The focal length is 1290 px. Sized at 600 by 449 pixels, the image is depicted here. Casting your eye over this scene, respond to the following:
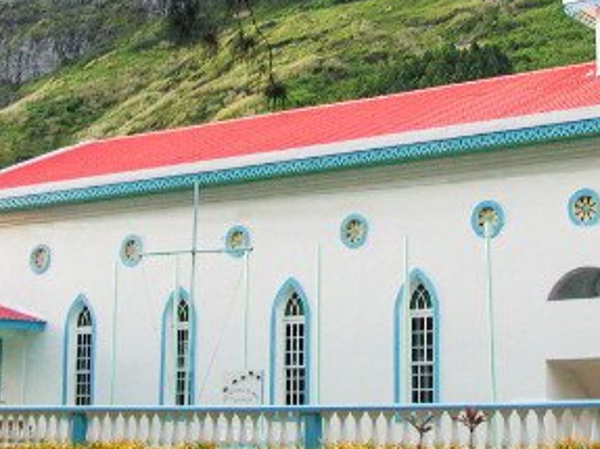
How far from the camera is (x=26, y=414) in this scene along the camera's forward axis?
20705 millimetres

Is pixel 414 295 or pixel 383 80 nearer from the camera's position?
pixel 414 295

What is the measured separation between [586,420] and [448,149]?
6.79 metres

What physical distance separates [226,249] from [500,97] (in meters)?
6.03

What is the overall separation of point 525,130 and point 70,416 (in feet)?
27.3

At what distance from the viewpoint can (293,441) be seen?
18.0 meters

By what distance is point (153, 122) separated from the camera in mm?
80795

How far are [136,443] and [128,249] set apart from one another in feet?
28.2

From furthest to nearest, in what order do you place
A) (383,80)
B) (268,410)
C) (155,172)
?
(383,80) > (155,172) > (268,410)

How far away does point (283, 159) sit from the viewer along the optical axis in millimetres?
23537

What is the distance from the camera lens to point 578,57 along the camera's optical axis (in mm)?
71888

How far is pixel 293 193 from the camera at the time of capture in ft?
79.3

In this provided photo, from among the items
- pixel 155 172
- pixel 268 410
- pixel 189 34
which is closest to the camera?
pixel 189 34

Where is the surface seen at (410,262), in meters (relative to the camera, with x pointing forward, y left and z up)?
(22.33, -1.92, -0.65)

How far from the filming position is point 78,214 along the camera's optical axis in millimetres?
27786

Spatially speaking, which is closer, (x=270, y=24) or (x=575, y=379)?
(x=270, y=24)

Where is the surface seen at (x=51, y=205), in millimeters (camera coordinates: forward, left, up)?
(28089, 5262, 424)

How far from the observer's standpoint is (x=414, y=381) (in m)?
22.2

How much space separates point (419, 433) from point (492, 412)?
1031mm

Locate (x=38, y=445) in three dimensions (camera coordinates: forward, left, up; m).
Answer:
(19.91, 3.85, -3.27)

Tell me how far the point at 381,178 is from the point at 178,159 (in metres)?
5.89

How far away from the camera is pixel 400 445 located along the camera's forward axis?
16.6 meters

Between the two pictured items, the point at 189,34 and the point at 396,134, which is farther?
the point at 396,134
